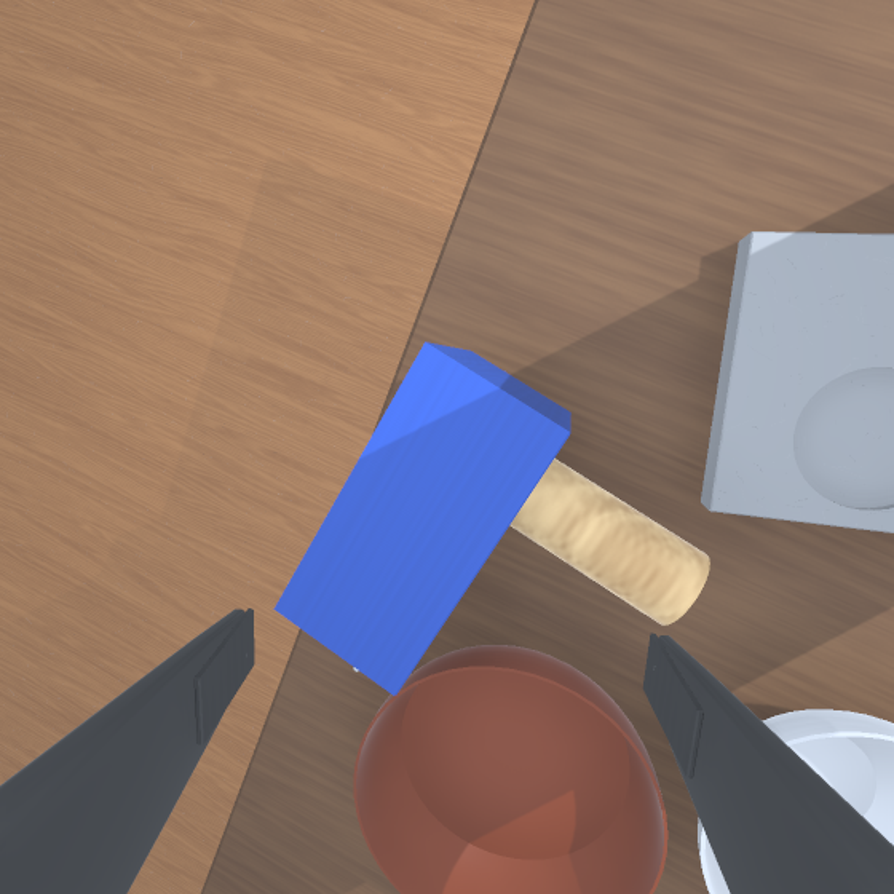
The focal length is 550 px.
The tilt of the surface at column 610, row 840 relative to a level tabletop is 59 deg.
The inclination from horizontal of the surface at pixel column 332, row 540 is 0 deg.
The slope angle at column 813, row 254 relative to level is 0 deg.
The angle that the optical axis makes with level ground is 75 deg.
